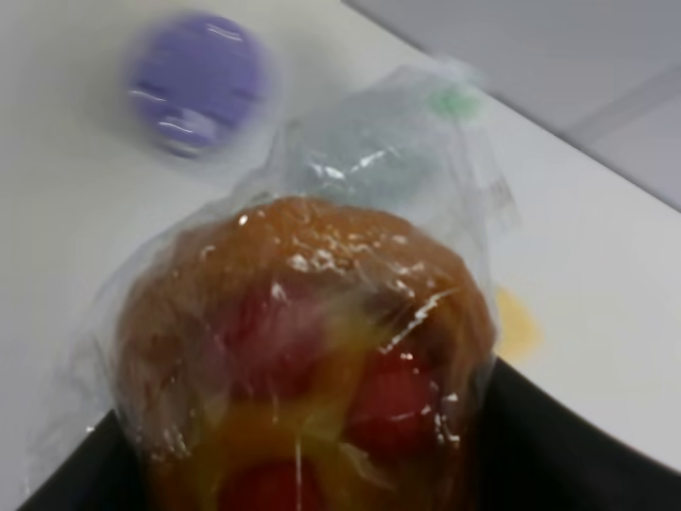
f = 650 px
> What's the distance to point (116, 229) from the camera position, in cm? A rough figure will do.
Around 39 cm.
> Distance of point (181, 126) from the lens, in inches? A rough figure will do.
Its depth is about 16 in.
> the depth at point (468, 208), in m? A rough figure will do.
I'd estimate 0.43 m.
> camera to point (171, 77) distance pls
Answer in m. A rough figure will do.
Point (171, 77) sits about 0.41 m away.
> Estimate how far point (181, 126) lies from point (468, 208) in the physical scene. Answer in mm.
Around 191 mm.
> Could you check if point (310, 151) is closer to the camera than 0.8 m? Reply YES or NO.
YES.
